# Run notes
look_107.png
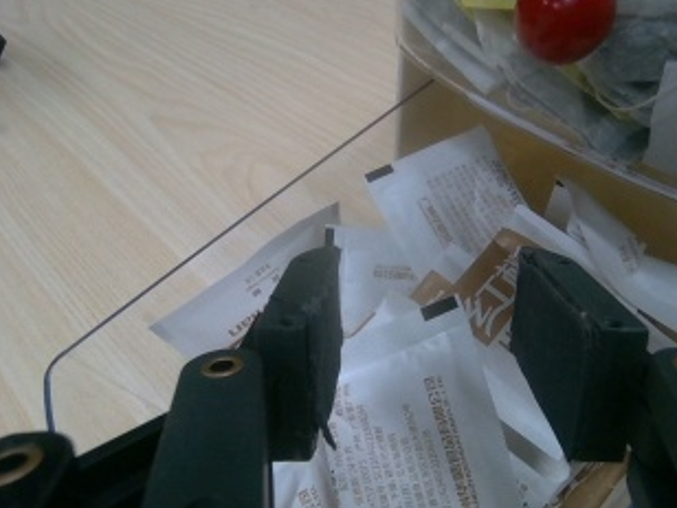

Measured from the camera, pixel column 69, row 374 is 19.6 cm away.
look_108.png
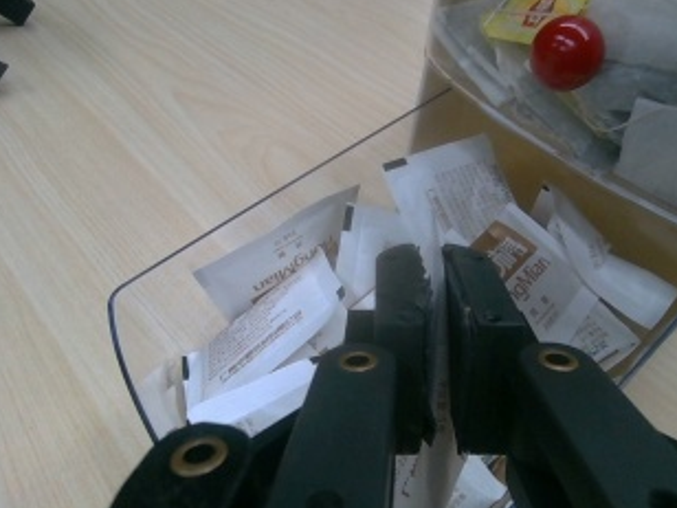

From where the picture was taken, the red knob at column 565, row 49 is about 10.7 cm away.
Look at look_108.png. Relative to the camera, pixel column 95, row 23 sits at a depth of 38.3 cm.
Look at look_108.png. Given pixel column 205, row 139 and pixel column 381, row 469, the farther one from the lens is pixel column 205, row 139.
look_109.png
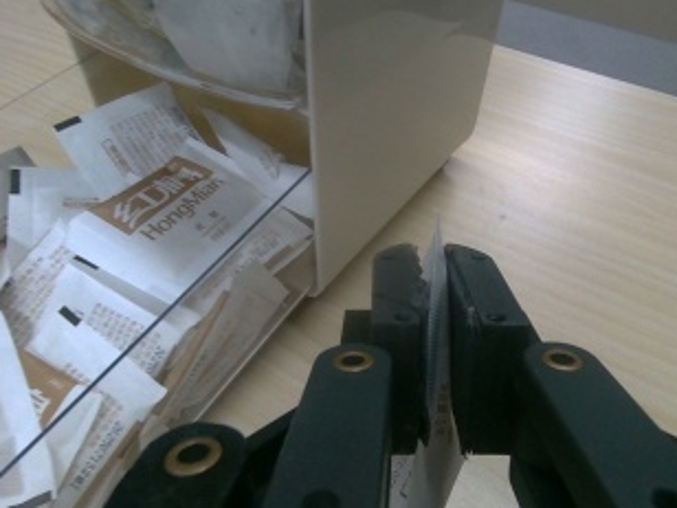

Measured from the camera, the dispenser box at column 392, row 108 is 17.8 cm away.
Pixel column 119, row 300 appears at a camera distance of 16.1 cm.
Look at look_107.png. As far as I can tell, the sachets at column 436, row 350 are 10.0 cm from the camera.
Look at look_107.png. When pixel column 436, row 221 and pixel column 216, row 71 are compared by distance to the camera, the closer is pixel column 436, row 221.
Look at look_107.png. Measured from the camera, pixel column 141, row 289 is 22.2 cm away.
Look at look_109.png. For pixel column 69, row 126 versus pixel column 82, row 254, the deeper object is pixel column 69, row 126.
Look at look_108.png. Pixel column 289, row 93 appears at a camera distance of 33.7 cm.
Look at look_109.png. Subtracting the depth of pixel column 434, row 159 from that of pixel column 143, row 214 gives -7.3 cm.
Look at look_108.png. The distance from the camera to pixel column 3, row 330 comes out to 21.1 cm.
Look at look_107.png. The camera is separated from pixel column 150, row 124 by 30.5 cm.
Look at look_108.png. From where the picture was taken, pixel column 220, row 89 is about 33.5 cm away.
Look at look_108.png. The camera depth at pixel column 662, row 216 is 12.4 cm.
